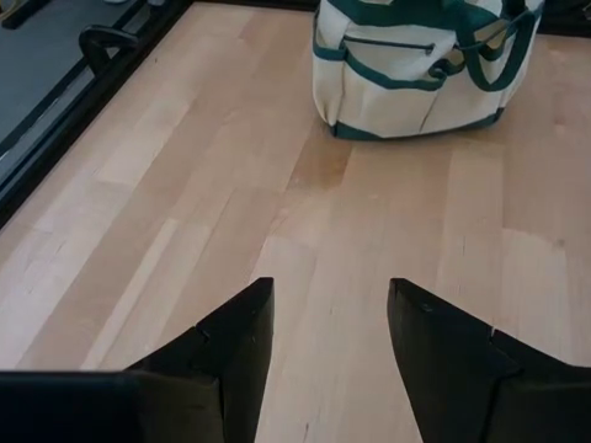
I want to know the distance between the gripper fingertips and the bag at pixel (x=421, y=59). Answer: 26.3 cm
